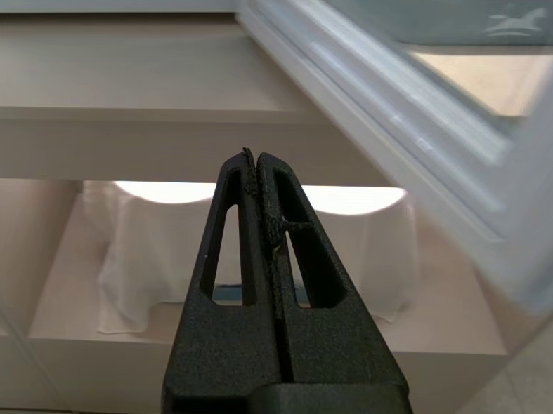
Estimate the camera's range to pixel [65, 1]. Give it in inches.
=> 18.5 in
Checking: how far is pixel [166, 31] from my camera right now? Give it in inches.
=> 19.1 in
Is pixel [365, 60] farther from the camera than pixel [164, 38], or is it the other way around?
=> pixel [164, 38]
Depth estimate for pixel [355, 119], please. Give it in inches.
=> 13.1 in
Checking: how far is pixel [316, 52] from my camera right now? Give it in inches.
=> 14.4 in
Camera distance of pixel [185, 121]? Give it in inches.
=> 16.0 in
